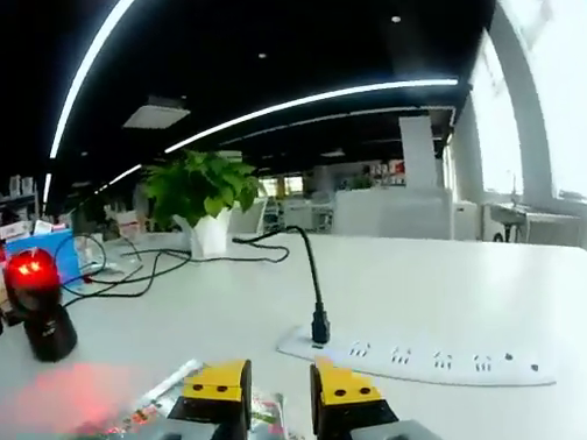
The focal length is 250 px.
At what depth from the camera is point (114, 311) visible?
0.308 metres

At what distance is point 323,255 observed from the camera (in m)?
0.579

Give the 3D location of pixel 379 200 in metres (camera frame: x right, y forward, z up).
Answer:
(0.307, 0.852, 0.073)

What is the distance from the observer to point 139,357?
0.197 metres

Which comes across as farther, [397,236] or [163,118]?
[163,118]

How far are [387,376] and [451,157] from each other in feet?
19.398

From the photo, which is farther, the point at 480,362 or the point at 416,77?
the point at 416,77

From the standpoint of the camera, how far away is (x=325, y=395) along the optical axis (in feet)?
0.233

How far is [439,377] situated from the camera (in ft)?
0.484

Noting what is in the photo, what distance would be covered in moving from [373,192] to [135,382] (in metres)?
0.875

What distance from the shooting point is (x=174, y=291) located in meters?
0.401

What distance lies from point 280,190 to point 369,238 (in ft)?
15.868

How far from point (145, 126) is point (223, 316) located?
4.582m

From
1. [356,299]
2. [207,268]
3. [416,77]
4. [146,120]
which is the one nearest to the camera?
[356,299]

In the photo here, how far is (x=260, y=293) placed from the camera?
1.233ft

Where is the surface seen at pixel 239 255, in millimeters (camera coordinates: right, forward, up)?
(-144, 643, -93)

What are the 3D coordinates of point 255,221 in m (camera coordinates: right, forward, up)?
(-0.246, 1.602, -0.010)

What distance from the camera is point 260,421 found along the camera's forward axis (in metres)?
0.119

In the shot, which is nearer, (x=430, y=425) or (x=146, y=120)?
(x=430, y=425)

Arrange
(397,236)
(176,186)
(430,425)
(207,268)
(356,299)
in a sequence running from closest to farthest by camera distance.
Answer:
(430,425) → (356,299) → (207,268) → (176,186) → (397,236)

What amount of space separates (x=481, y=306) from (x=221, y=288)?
413mm

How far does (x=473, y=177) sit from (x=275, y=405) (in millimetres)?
4563

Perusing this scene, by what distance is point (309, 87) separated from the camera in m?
3.511
